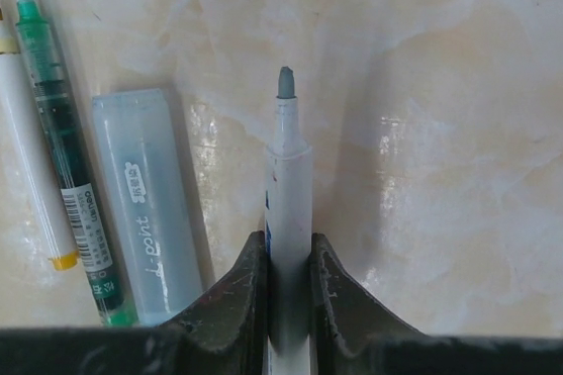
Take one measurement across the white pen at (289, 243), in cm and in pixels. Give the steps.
Real size ~ 1.2 cm
Edge pixels: (266, 243), (310, 244)
Size in the image = sqrt((310 - 266)**2 + (244 - 243)**2) = 44 px
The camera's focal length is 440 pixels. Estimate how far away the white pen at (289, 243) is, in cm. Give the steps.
Distance from the camera = focal length * real size / size in the image = 440 * 1.2 / 44 = 12.0 cm
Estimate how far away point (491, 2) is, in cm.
12.9
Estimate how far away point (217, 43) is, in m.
0.136
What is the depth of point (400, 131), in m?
0.141
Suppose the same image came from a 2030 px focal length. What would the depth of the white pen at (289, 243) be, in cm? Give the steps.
Distance from the camera = focal length * real size / size in the image = 2030 * 1.2 / 44 = 55.4 cm
